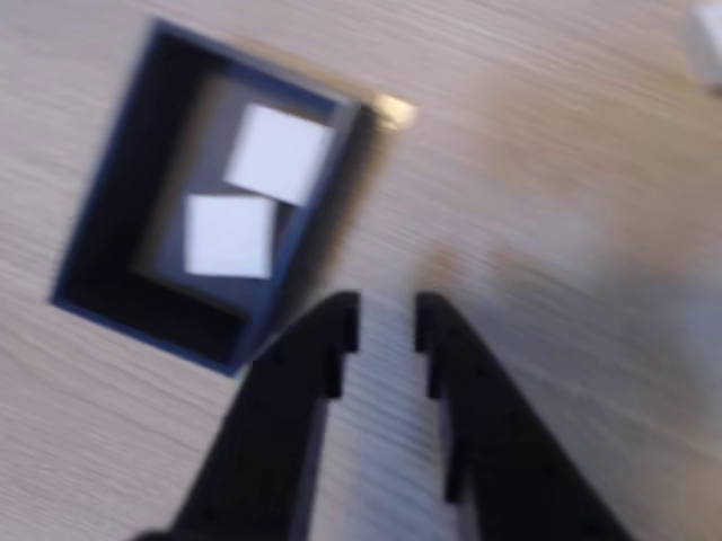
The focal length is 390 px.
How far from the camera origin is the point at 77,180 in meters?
0.151

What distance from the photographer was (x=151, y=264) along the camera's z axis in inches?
5.86

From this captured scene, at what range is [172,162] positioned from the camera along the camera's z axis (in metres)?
0.144

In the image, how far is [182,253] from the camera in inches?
5.81

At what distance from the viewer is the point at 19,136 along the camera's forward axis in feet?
0.501

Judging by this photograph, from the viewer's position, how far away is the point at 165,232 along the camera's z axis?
0.147 metres

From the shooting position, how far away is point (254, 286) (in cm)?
14.7

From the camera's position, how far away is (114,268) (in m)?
0.142
